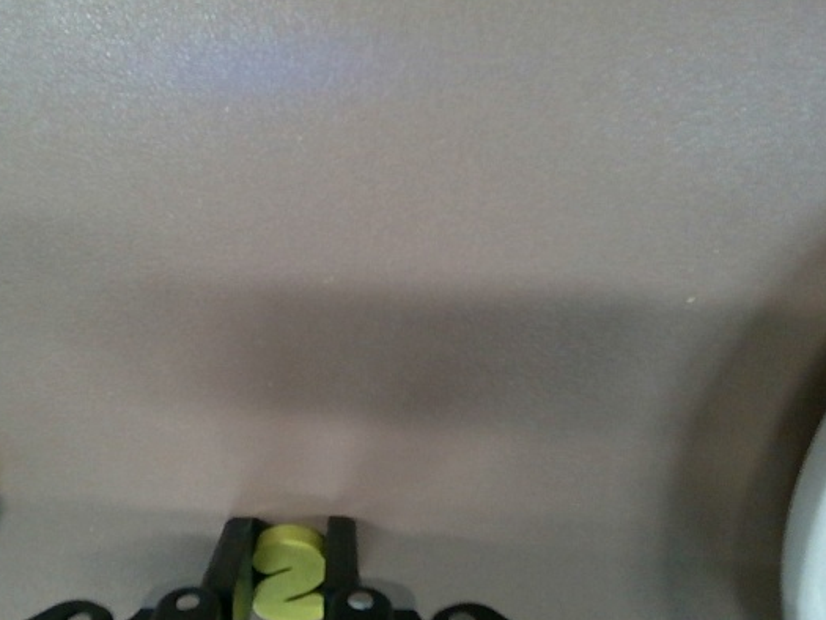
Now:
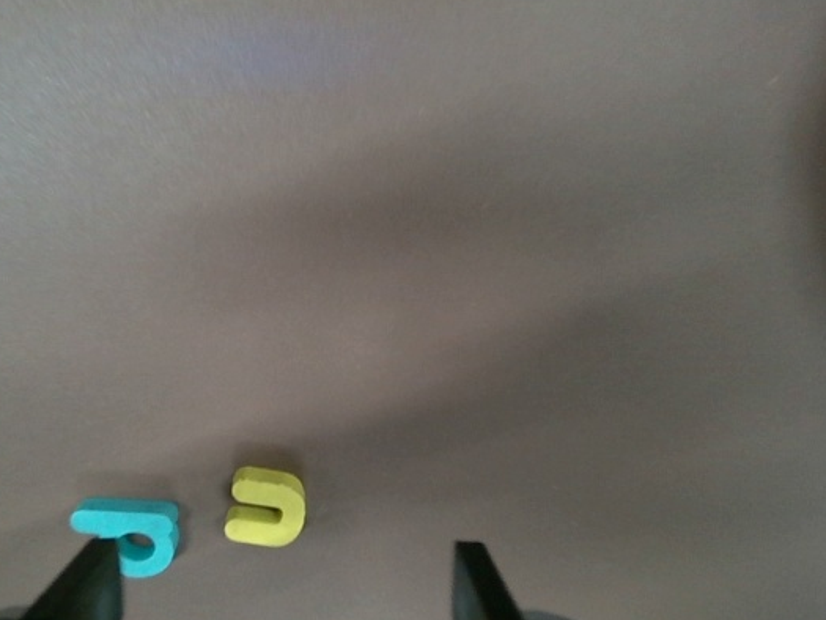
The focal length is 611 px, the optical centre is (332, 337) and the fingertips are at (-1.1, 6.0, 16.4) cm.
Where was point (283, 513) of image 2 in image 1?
out of view
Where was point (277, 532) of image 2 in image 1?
out of view
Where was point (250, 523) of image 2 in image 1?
out of view
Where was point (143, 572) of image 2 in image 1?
out of view
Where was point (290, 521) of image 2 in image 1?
out of view
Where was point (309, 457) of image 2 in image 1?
[11, 467]
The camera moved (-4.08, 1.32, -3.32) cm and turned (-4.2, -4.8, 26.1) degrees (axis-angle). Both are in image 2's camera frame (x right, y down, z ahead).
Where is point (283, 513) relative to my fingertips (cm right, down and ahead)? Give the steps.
In image 1: out of view, so can't triangulate
Estimated depth ≈ 19.0 cm
Right of the camera = (x − centre x) × depth ÷ focal length = (283 − 332) × 19.0 ÷ 611 = -1.5 cm
Down from the camera = (y − centre y) × depth ÷ focal length = (513 − 337) × 19.0 ÷ 611 = 5.5 cm
Offset = (right, down, depth) − fingertips = (-1.5, 5.5, 19.0) − (-1.1, 6.0, 16.4) = (-0.4, -0.5, 2.6) cm
If I closed now, would that point be between the fingertips? no
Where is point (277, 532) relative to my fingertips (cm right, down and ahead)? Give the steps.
In image 1: out of view, so can't triangulate
Estimated depth ≈ 19.2 cm
Right of the camera = (x − centre x) × depth ÷ focal length = (277 − 332) × 19.2 ÷ 611 = -1.7 cm
Down from the camera = (y − centre y) × depth ÷ focal length = (532 − 337) × 19.2 ÷ 611 = 6.1 cm
Offset = (right, down, depth) − fingertips = (-1.7, 6.1, 19.2) − (-1.1, 6.0, 16.4) = (-0.6, 0.1, 2.8) cm
If I closed now, would that point be between the fingertips? no
